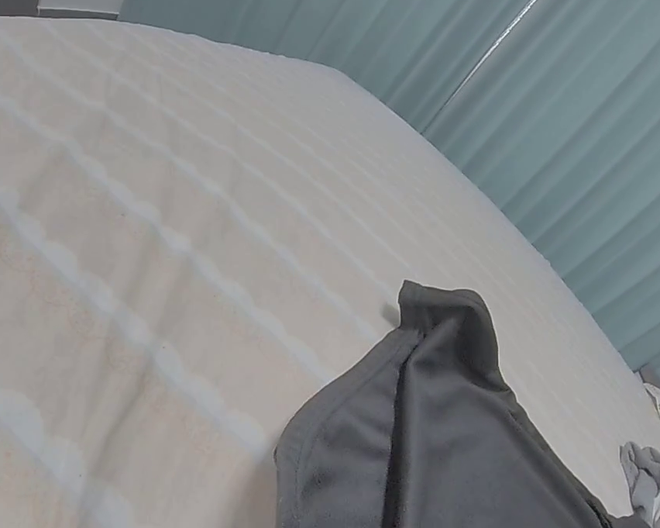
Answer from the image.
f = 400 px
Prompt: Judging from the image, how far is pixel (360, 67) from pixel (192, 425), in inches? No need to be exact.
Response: 67 in

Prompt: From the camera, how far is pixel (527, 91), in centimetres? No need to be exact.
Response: 143 cm

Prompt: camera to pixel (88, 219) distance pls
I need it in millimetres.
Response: 223 mm

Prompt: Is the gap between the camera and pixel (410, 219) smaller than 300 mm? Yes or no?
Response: no

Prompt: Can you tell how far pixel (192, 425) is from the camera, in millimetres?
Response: 167 mm

